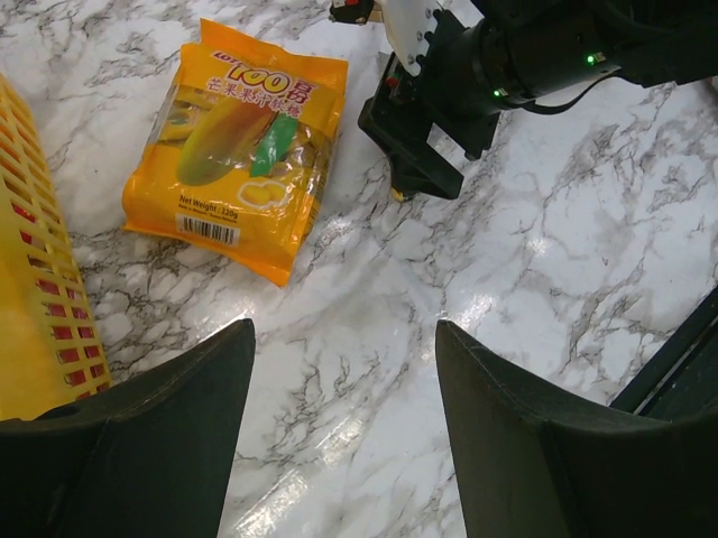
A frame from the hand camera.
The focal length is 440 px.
Query: Quick check: how far is the orange snack packet at <228, 179> from the basket at <53, 364>?
(A) 159 mm (B) 76 mm
Result: (A) 159 mm
Query: Teleop here, how wide is the orange snack packet at <228, 179> so I can set the jaws?
(A) 243 mm (B) 72 mm (C) 132 mm
Result: (C) 132 mm
Query: How far is the basket at <53, 364> from me, looking through this camera?
(A) 242 mm (B) 416 mm (C) 714 mm (D) 1226 mm
Result: (A) 242 mm
Query: How far does the camera sit from the orange snack packet at <228, 179>?
(A) 317 mm (B) 210 mm (C) 722 mm (D) 478 mm
Result: (A) 317 mm
